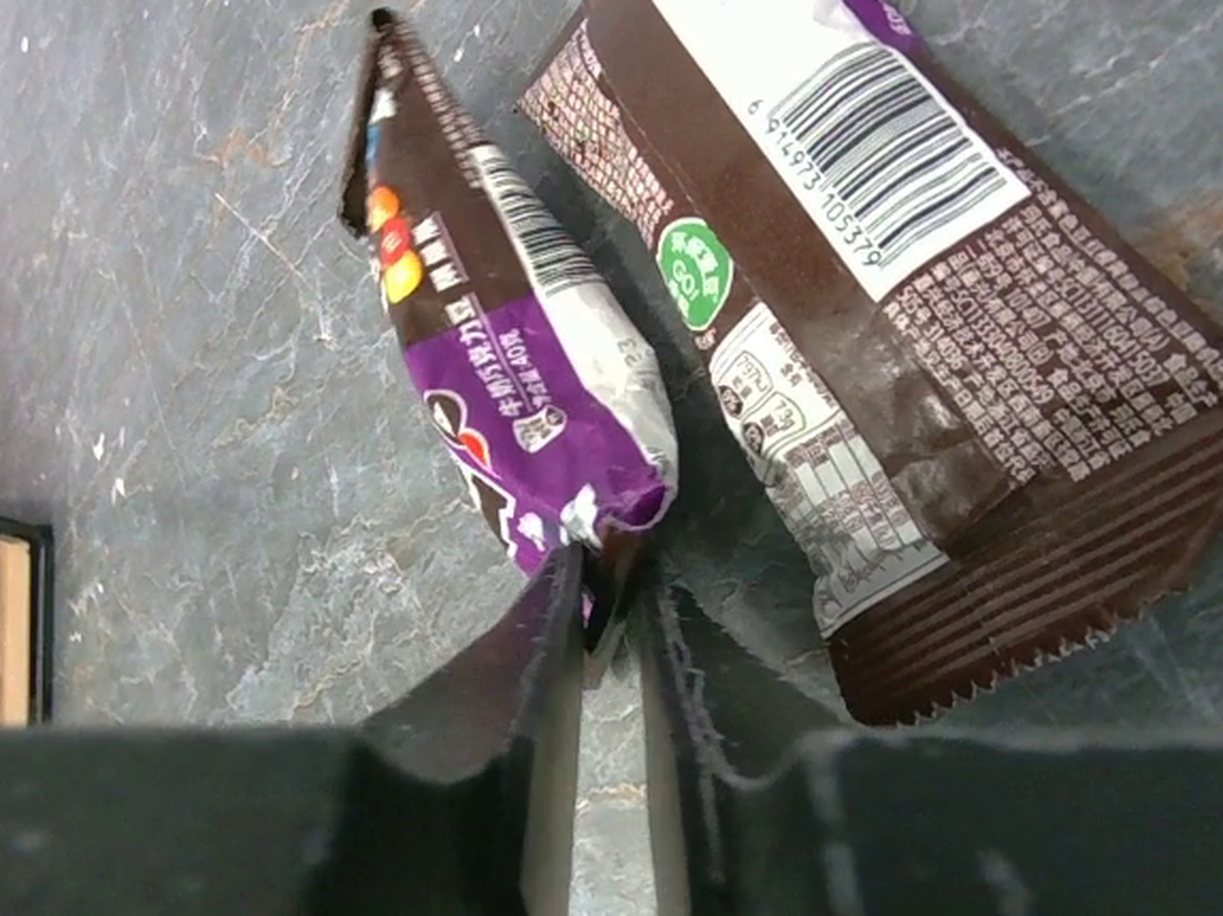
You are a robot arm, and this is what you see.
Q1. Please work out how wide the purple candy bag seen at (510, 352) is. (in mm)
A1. Around 36 millimetres across.

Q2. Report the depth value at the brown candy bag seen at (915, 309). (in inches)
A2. It's roughly 4.4 inches from the lens.

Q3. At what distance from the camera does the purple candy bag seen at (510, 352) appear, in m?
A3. Somewhere near 0.148 metres.

